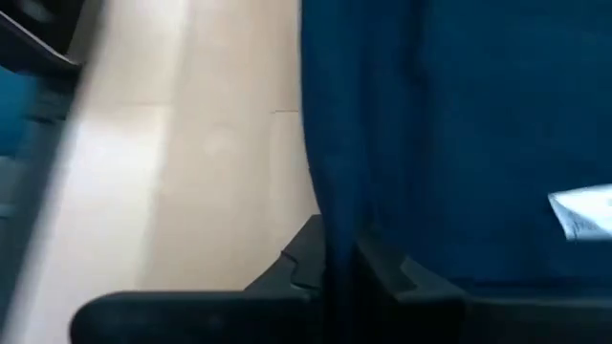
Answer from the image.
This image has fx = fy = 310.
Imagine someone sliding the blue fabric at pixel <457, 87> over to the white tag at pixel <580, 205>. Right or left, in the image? Right
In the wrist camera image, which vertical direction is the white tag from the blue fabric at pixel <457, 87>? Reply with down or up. Down
